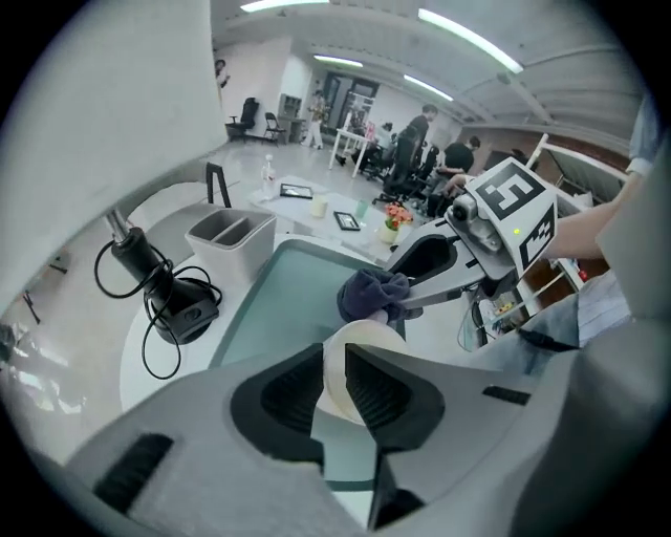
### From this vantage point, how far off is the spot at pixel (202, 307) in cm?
approx. 15 cm

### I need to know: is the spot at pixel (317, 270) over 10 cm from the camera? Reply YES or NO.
YES

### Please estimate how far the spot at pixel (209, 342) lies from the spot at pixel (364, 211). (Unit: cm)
approx. 93 cm

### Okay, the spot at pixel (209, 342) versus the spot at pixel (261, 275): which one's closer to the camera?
the spot at pixel (209, 342)

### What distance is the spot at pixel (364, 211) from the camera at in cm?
approx. 91 cm

